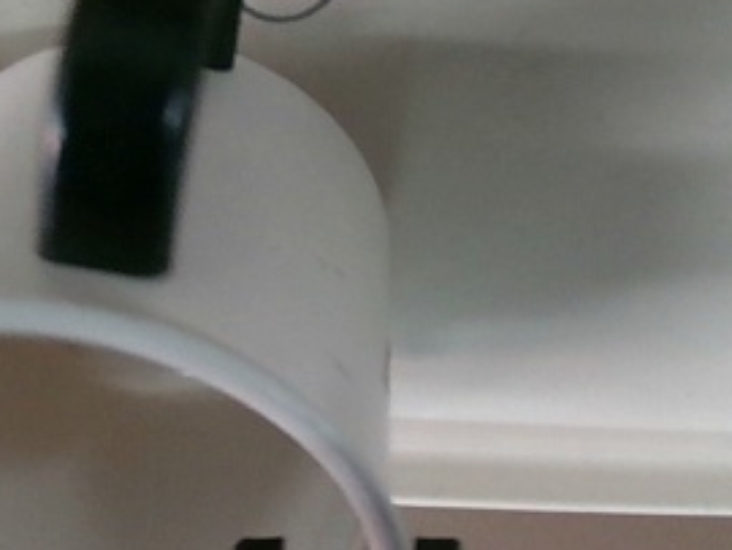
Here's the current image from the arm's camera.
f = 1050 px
**Can you see the white cup? (Y/N)**
Y

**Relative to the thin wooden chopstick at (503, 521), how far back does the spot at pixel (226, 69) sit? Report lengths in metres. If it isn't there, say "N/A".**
N/A

